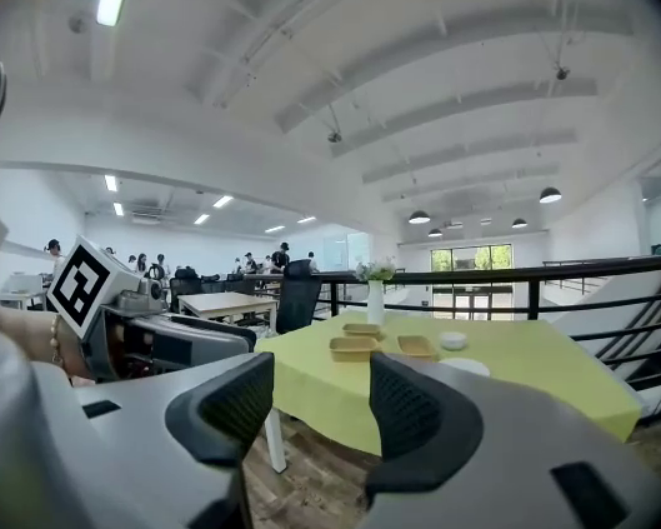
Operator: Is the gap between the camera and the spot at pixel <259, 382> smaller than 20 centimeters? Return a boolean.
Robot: true
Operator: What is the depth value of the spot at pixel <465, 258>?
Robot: approx. 593.6 centimeters
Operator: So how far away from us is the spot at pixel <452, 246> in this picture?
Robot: approx. 618.8 centimeters
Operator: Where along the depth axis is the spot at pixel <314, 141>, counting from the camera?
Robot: approx. 342.3 centimeters
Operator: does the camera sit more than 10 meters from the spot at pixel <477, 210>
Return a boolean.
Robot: false
